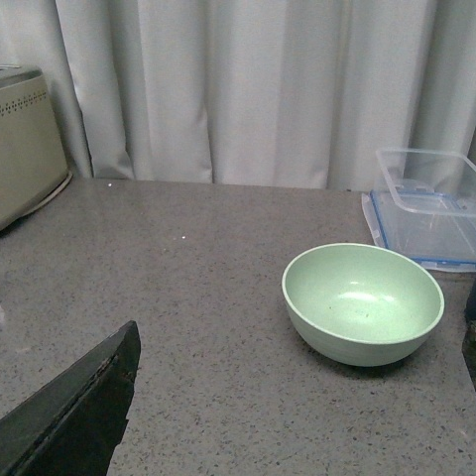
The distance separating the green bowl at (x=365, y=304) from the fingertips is 0.309 m.
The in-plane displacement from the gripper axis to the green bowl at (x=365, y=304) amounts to 0.094 m to the right and 0.180 m down.
